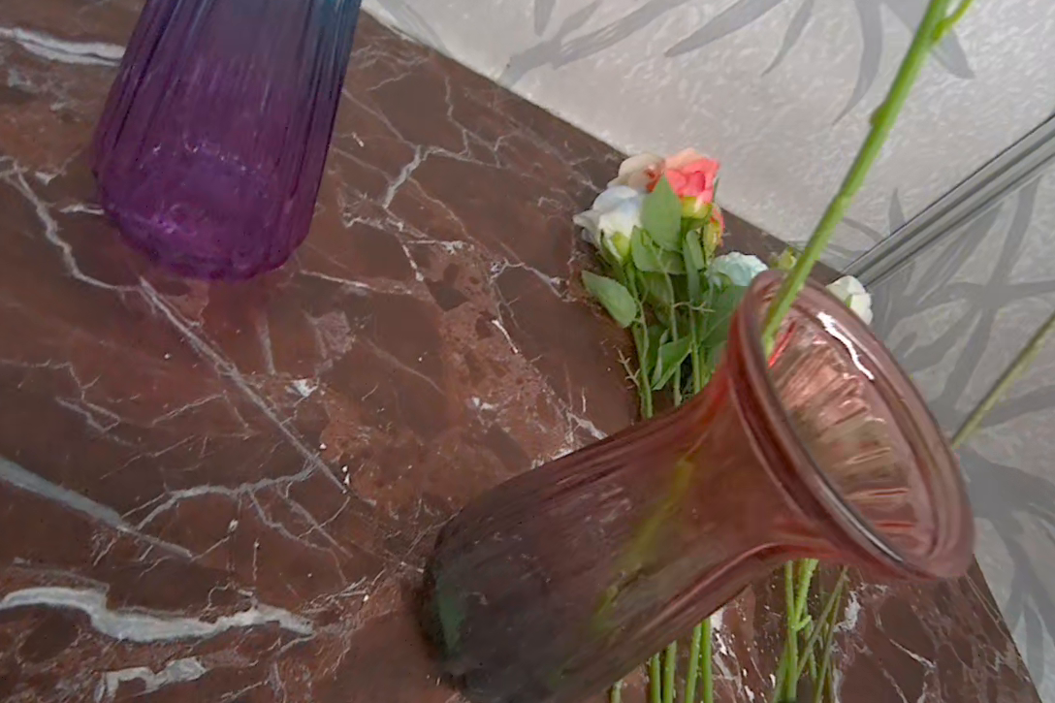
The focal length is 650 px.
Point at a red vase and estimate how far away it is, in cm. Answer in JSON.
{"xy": [799, 462], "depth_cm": 16.8}
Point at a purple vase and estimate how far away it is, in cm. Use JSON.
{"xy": [210, 143], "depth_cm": 28.4}
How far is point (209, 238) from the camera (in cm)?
31.8
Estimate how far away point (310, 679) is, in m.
0.281
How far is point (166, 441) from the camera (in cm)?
29.5
